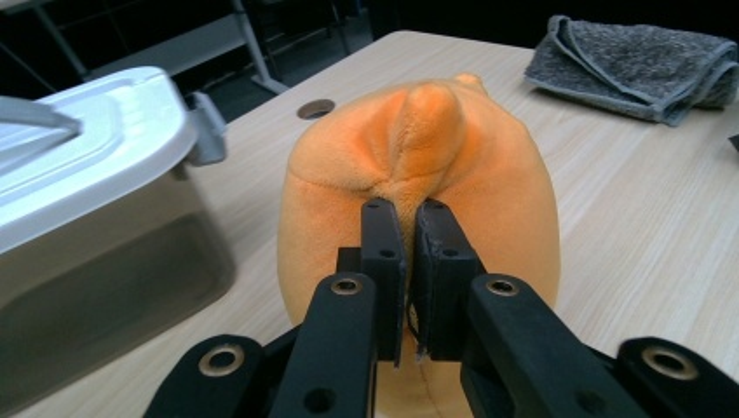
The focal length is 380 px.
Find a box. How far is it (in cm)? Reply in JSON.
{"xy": [115, 263], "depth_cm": 22.1}
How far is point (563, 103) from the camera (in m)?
0.393
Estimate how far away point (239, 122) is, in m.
0.491
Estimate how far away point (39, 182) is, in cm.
19.1
